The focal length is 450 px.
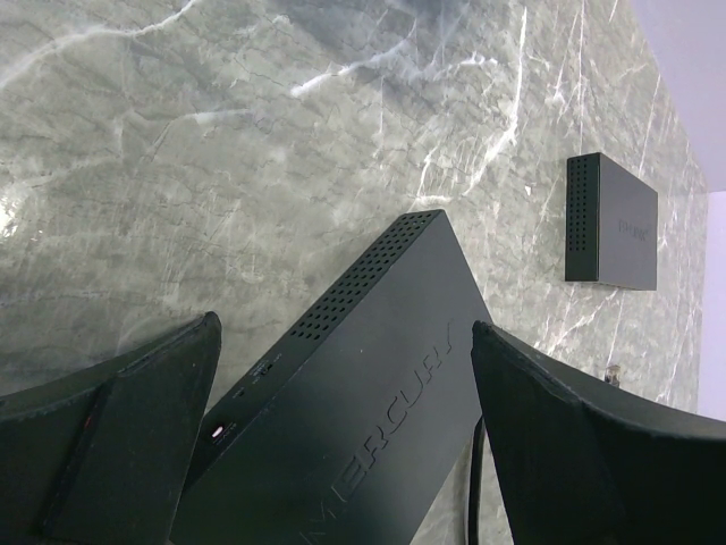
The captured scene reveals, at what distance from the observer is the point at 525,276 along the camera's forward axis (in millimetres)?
306

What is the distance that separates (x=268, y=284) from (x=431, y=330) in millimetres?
72

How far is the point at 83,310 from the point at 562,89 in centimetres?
36.3

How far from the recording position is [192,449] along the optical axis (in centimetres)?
12.7

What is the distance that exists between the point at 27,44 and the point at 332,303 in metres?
0.120

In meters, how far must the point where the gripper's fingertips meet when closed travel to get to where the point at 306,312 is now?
0.033

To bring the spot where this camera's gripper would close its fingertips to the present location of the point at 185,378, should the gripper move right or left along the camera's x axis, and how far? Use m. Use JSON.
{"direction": "left", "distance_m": 0.043}

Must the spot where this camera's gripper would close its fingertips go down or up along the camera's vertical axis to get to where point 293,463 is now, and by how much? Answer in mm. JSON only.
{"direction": "down", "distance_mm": 41}

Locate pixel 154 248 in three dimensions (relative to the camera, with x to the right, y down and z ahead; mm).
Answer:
(-66, -9, 141)

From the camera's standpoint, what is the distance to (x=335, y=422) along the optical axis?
0.151 meters

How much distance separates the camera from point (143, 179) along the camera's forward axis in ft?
0.455

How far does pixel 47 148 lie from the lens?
0.399 feet

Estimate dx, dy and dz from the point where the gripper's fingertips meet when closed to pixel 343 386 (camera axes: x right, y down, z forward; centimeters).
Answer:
(0.0, 2.1, 0.5)

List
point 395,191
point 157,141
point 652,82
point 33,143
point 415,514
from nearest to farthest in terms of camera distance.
point 33,143 → point 157,141 → point 415,514 → point 395,191 → point 652,82

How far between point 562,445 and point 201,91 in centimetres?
14.9

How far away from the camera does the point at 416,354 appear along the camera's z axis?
0.598 feet

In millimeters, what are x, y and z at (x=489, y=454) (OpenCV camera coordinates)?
(79, 110, 272)

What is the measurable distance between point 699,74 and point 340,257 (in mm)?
600

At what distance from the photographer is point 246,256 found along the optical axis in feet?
0.534

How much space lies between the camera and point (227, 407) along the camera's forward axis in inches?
5.75

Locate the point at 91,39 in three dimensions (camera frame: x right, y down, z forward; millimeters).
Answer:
(-79, -69, 129)

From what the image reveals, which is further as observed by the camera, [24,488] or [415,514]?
[415,514]

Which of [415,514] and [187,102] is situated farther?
[415,514]

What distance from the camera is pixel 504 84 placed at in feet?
0.948

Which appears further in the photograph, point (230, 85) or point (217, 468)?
point (230, 85)

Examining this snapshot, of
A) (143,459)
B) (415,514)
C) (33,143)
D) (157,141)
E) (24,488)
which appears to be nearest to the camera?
(24,488)

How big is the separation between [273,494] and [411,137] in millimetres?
172
